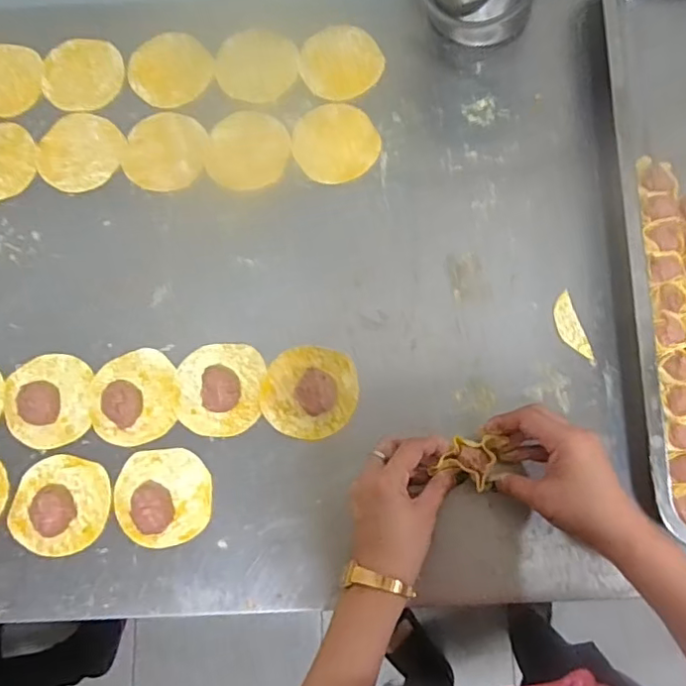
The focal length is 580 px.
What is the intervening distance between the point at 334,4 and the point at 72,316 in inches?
17.06

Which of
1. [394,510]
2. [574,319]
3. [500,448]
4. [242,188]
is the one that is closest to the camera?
[394,510]

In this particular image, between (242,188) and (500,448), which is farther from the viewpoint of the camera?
(242,188)

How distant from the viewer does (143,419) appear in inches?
19.99

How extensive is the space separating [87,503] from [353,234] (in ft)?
1.083

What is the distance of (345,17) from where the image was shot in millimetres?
670

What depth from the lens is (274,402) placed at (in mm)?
503

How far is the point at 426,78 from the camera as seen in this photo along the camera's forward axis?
0.587m

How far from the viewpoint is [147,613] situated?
0.462 meters

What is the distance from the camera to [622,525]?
0.365m

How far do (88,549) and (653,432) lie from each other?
0.464 metres

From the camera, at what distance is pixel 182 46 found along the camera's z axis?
61.3cm

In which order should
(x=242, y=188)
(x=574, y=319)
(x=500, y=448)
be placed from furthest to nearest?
(x=242, y=188)
(x=574, y=319)
(x=500, y=448)

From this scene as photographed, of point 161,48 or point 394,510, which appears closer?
point 394,510

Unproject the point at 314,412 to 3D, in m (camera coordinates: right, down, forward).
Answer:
(-0.023, 0.060, 0.486)

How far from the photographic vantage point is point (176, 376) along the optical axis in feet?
1.696

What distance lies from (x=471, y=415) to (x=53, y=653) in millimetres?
983

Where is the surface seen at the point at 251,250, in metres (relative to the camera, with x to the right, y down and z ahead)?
(-0.083, -0.083, 0.547)

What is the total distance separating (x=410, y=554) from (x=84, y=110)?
1.722 feet

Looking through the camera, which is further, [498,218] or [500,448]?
[498,218]

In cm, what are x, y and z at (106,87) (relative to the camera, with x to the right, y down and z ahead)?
(-23.2, -25.0, 61.1)

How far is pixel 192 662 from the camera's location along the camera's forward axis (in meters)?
1.152

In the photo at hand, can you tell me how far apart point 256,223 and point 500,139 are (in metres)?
0.246
